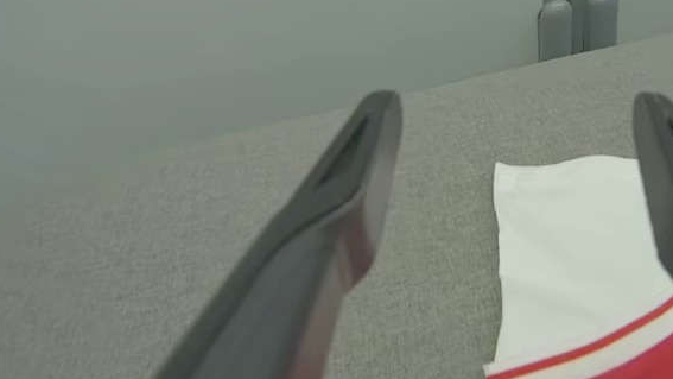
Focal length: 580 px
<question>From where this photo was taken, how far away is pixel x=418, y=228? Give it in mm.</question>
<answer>It's about 312 mm away.</answer>
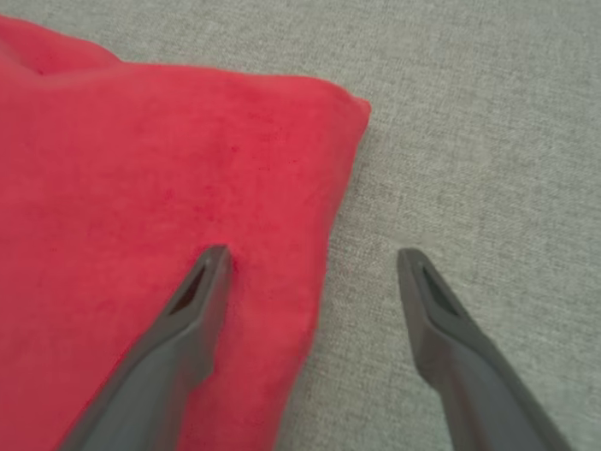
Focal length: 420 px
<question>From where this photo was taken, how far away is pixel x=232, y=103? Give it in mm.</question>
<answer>It's about 118 mm away.</answer>
